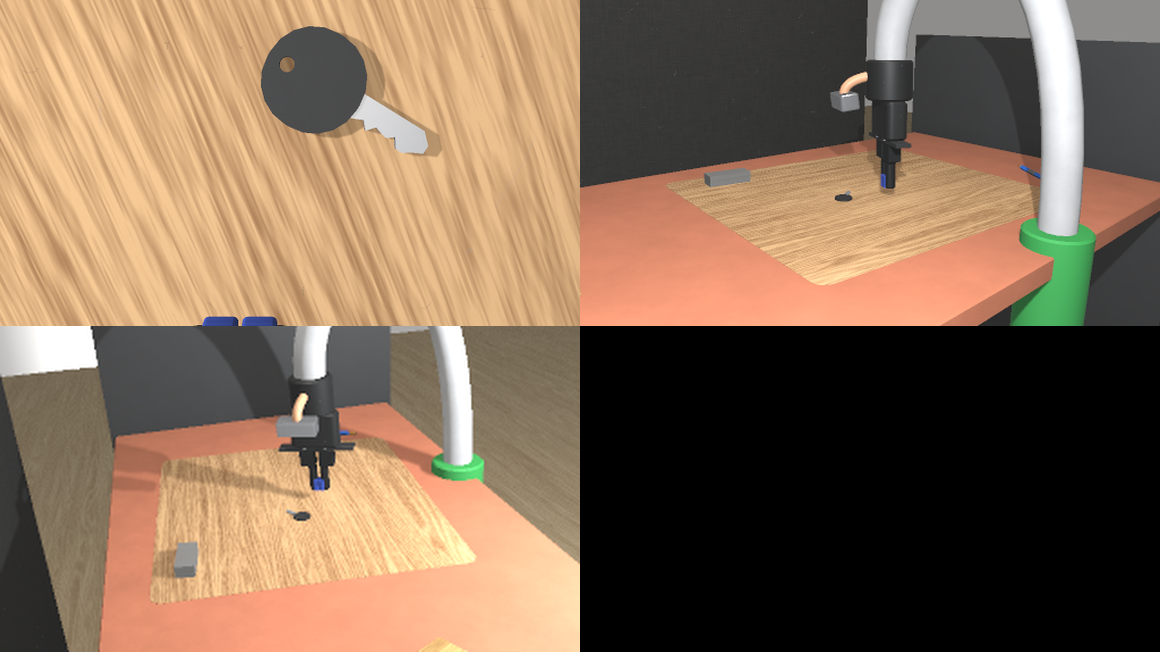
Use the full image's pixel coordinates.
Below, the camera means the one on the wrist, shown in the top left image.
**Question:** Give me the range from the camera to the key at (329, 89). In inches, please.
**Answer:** 5.3 inches

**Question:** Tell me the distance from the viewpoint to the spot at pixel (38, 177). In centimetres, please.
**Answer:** 14.3 centimetres

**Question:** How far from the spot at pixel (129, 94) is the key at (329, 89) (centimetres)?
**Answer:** 5.4 centimetres

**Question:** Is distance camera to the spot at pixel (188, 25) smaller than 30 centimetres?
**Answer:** Yes

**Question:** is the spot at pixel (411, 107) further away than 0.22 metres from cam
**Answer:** No

